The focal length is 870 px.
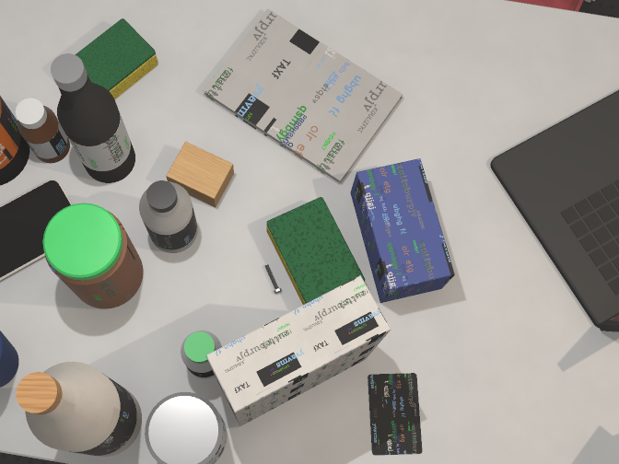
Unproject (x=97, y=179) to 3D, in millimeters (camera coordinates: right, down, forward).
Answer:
(-244, -60, 998)

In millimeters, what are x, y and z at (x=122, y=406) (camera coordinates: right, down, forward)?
(-172, 160, 797)

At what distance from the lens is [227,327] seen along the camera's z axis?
37.90 inches

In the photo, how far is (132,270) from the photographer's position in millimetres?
900

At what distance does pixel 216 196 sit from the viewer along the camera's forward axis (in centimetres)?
97.2

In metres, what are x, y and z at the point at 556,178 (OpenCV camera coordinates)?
(0.287, -0.063, 1.019)

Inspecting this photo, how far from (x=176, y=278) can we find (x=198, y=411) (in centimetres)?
19.4

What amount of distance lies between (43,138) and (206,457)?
38.6 centimetres

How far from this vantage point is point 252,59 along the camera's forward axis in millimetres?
1040

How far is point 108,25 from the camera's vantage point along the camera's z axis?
105.7cm

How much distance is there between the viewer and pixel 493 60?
1070mm

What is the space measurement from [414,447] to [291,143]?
0.368 meters

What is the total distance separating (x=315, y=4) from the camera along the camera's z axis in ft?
3.541

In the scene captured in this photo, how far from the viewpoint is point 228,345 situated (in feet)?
2.490

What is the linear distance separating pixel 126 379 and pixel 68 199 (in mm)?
216

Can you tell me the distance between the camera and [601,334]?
98.3 centimetres

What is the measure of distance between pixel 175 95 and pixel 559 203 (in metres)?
0.467
